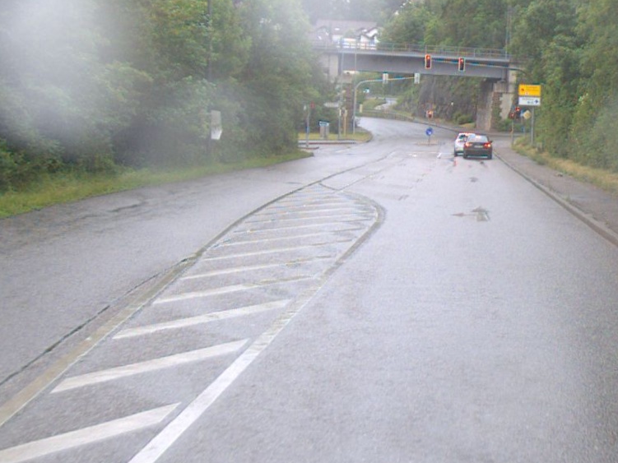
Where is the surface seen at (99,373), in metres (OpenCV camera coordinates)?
(-1.31, 0.85, 8.81)

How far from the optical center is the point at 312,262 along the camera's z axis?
16249mm

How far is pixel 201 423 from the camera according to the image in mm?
7217

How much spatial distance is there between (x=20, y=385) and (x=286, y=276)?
21.0 ft

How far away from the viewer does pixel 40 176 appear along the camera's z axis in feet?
109

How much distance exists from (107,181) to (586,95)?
3376 cm

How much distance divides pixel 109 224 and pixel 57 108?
11486 mm

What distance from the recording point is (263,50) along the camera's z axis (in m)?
66.4

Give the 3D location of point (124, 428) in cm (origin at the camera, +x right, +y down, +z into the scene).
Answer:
(-95, 98, 726)

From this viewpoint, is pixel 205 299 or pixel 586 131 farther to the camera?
pixel 586 131

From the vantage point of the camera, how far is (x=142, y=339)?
408 inches

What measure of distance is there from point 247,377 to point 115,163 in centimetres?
3216

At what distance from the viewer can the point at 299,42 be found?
66400 millimetres

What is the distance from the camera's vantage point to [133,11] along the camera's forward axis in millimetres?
44409

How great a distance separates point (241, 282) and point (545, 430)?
7.47 meters

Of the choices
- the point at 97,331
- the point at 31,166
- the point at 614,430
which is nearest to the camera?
the point at 614,430

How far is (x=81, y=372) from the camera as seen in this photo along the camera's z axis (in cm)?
907

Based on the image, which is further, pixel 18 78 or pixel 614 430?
pixel 18 78

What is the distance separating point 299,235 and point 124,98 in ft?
63.0

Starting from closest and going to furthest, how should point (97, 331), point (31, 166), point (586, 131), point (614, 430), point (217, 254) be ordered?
point (614, 430), point (97, 331), point (217, 254), point (31, 166), point (586, 131)

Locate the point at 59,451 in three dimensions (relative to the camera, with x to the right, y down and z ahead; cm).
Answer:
(-119, 101, 679)

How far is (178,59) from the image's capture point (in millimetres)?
47012
